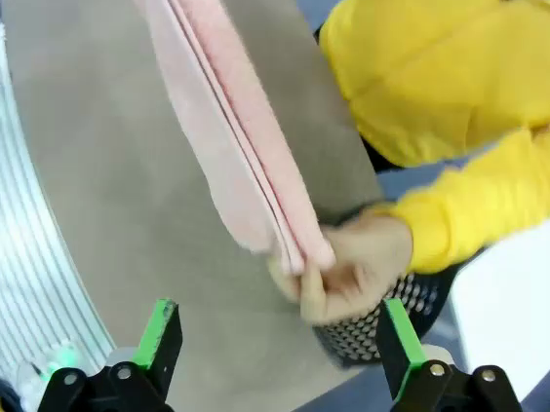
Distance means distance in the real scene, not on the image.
The straight-line distance between the spot at pixel 52,93 and the spot at pixel 456,100 is 27.6 inches.
Straight-line distance, the spot at pixel 177,127 to the spot at pixel 473,202: 19.3 inches.
The range from the camera to the spot at pixel 177,127 is 24.0 inches.
For the spot at pixel 52,93 versus the spot at pixel 330,58, closer to the camera is the spot at pixel 52,93.
In terms of distance to the camera, between the spot at pixel 223,283 and the spot at pixel 473,202 the larger belongs to the spot at pixel 223,283.
From the viewpoint of this photo, the spot at pixel 71,166 is 22.1 inches away.
The scene depth at the spot at pixel 456,100 is 18.4 inches.
